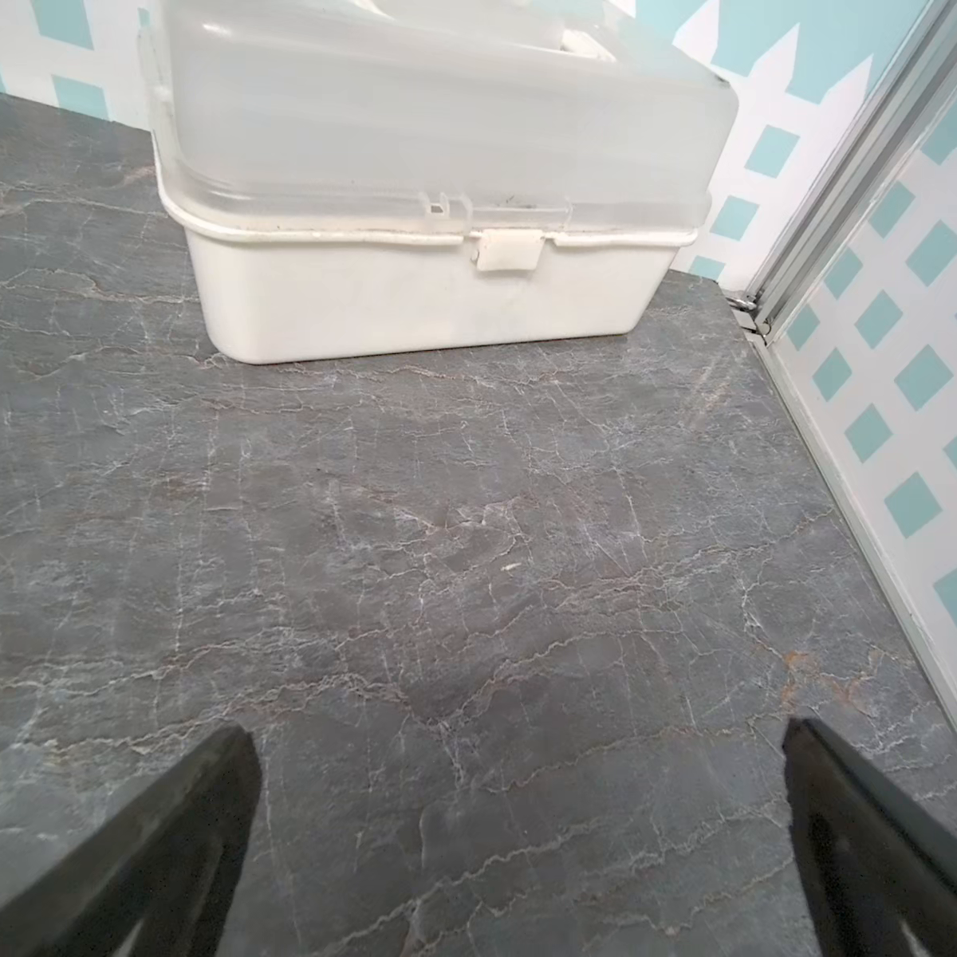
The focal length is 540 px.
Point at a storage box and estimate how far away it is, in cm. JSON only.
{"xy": [433, 171], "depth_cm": 21.6}
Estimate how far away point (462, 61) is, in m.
0.200
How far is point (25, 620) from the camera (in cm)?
16.2
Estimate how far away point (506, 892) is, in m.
0.154
